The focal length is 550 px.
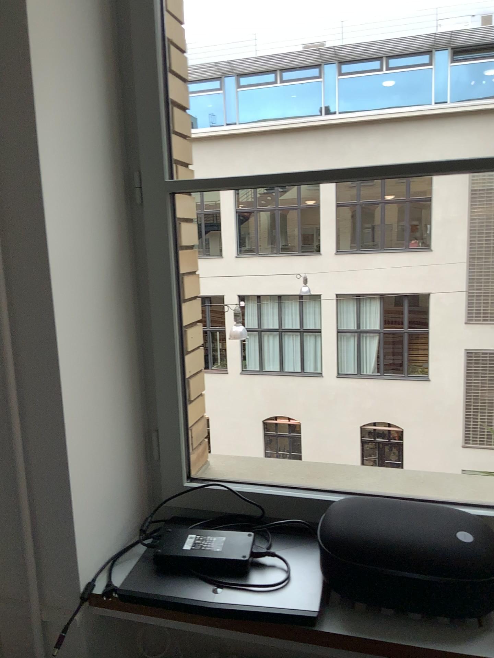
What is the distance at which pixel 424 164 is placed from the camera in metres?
1.08

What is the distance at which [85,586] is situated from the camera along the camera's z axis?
3.61 ft

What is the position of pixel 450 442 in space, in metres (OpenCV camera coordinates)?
(0.93, 0.55, 2.50)

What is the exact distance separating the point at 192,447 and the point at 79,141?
2.89 ft

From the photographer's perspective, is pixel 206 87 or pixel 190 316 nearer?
pixel 190 316

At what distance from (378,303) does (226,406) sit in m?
0.89

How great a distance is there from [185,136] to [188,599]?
1107 millimetres

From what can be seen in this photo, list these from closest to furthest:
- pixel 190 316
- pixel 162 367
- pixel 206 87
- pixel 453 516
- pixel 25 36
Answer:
pixel 25 36, pixel 453 516, pixel 162 367, pixel 190 316, pixel 206 87

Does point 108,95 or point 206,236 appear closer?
point 108,95

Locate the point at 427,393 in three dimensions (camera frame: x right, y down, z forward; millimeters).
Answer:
(833, 329, 2512)

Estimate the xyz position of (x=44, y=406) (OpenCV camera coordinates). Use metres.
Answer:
(-0.38, 0.16, 1.03)

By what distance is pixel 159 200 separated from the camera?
1.21 meters

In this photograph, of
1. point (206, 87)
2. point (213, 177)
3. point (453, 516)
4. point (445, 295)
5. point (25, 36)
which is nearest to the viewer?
point (25, 36)

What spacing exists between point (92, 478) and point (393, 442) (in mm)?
1207

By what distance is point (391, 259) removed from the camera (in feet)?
7.85

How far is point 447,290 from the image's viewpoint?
239 centimetres

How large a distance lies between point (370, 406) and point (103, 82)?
1.95m

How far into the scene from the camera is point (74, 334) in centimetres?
105

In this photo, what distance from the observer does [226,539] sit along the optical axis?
1136mm

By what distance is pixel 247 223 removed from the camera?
4.32m

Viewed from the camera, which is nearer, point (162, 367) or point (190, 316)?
point (162, 367)

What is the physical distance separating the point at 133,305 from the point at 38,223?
1.14 feet

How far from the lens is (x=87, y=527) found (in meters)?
1.10
